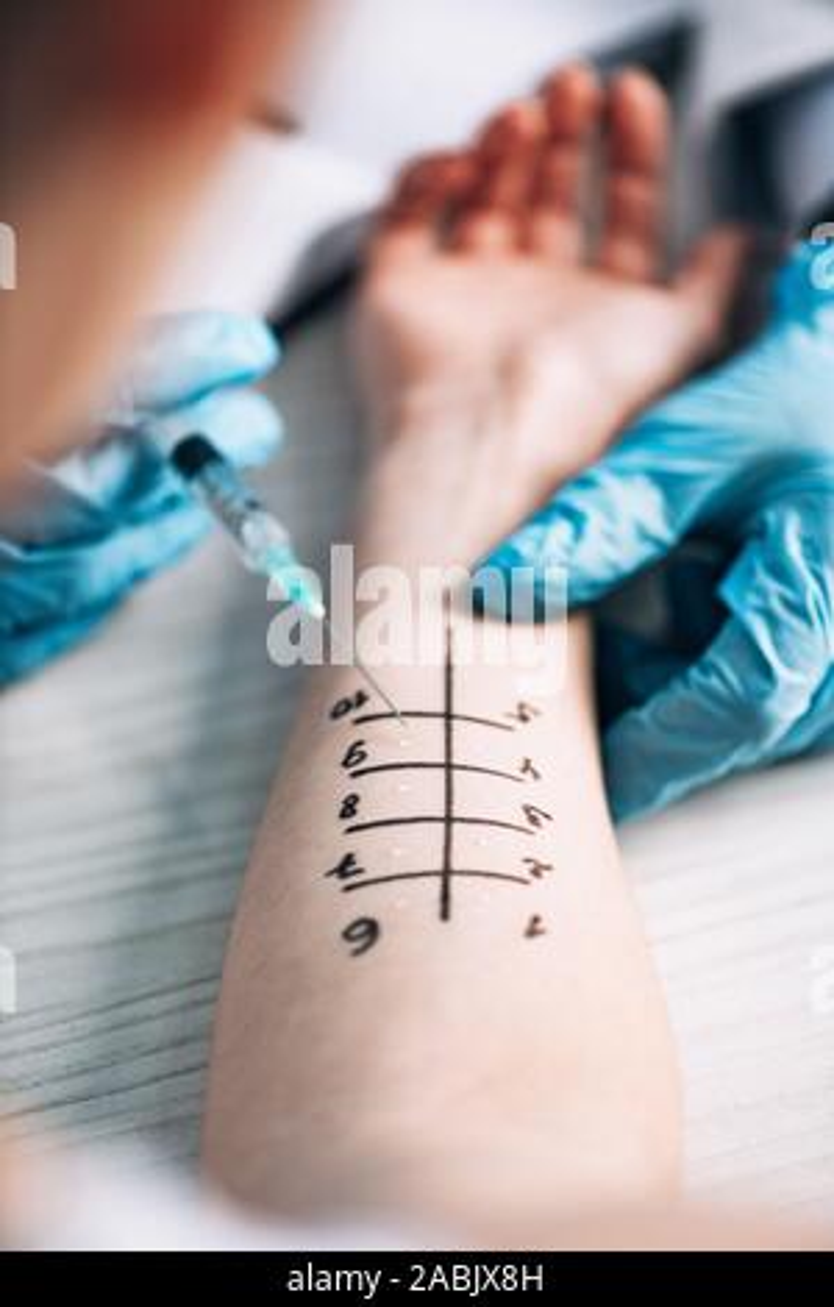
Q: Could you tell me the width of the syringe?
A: Approx. 1.1 centimeters.
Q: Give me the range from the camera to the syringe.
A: Approx. 46.4 centimeters.
